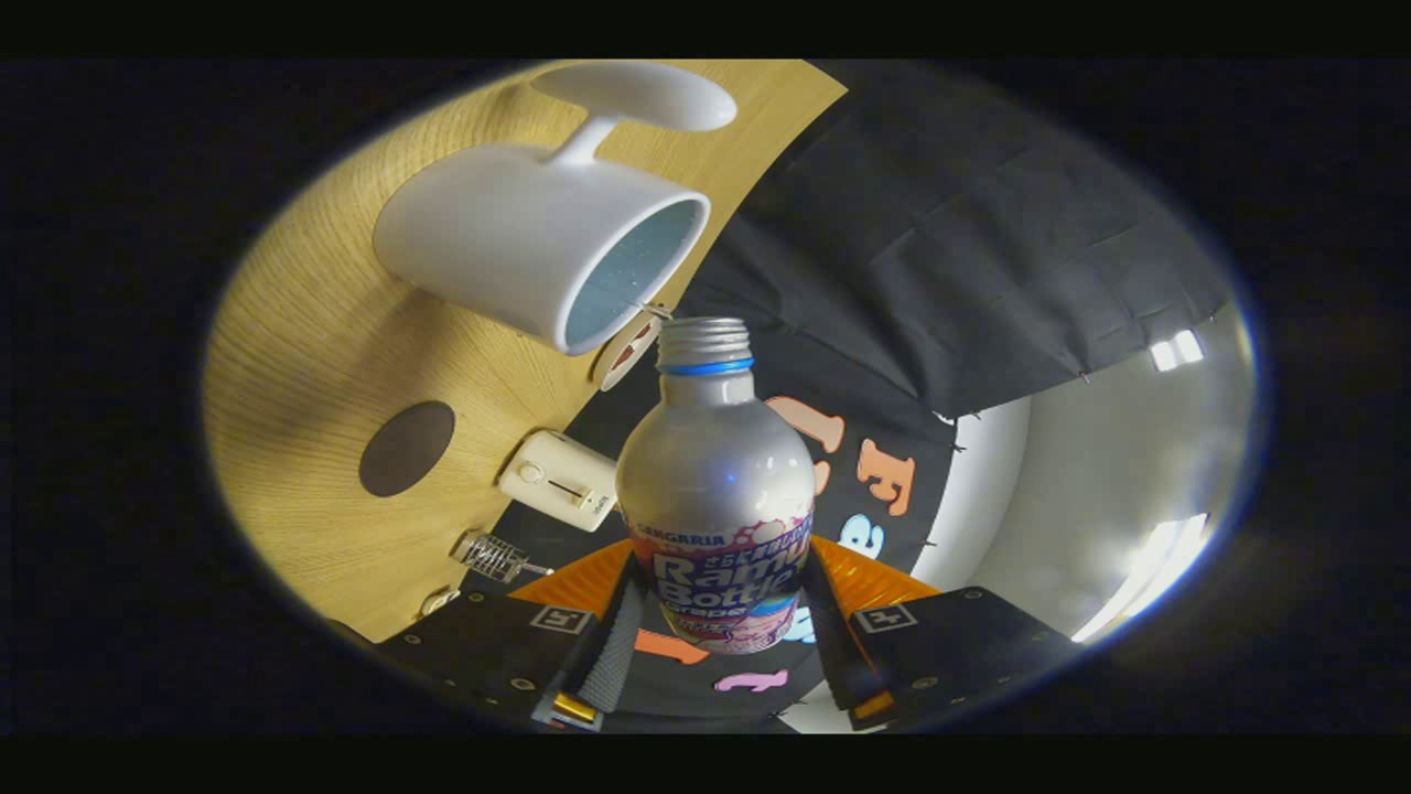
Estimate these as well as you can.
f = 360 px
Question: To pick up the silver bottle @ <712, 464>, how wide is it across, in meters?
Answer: 0.059 m

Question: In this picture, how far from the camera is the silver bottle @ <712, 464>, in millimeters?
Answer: Close to 93 mm.

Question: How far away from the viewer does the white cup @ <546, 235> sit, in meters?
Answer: Depth: 0.068 m.

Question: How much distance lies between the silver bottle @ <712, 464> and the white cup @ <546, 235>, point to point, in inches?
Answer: I'd say 3.1 in.

